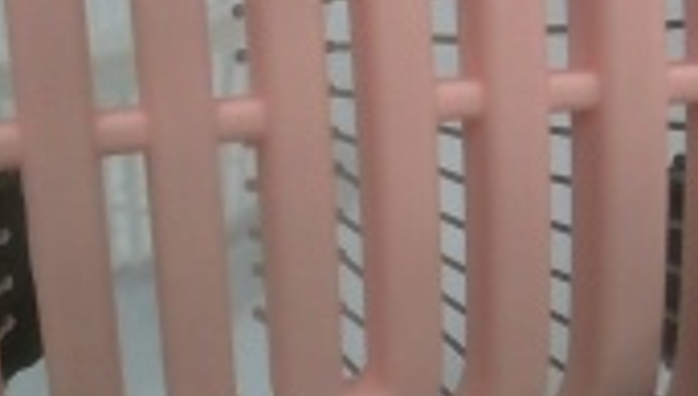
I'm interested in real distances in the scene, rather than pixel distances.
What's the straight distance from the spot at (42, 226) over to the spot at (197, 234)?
about 1.1 cm
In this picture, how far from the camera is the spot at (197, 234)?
about 6.1 cm
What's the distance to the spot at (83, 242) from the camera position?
about 5.9 cm
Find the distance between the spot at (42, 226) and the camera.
about 5.8 cm
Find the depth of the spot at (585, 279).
about 7.1 cm
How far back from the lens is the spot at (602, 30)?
about 6.8 cm
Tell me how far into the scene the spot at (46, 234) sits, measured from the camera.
about 5.8 cm
